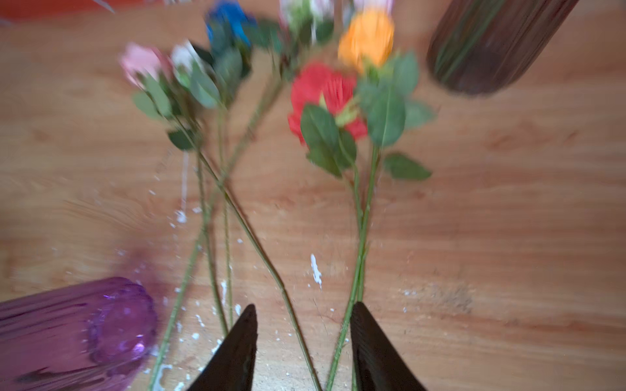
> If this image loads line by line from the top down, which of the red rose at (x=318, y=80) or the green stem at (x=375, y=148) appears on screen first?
the red rose
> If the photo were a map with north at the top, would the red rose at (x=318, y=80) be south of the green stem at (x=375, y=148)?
no
